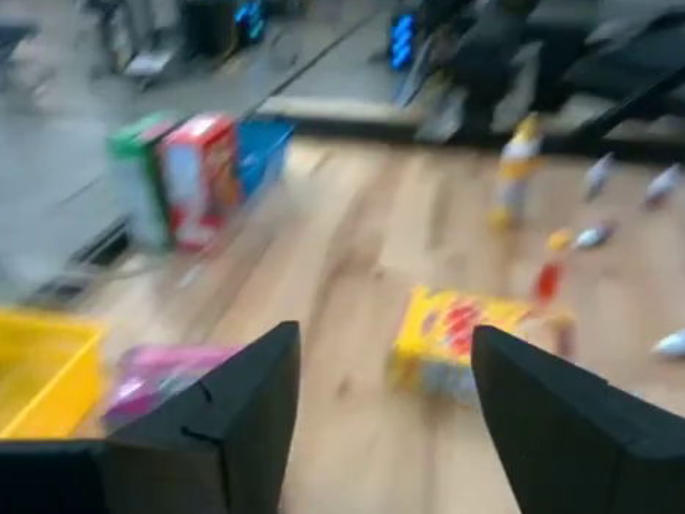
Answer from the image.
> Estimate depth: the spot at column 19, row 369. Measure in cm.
Close to 37.7 cm.
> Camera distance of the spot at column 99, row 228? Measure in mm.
I'd say 492 mm.
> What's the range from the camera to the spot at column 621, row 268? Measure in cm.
About 50.3 cm.
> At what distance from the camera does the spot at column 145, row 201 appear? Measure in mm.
Depth: 482 mm.
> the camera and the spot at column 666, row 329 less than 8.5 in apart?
nope
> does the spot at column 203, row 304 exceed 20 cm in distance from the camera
yep
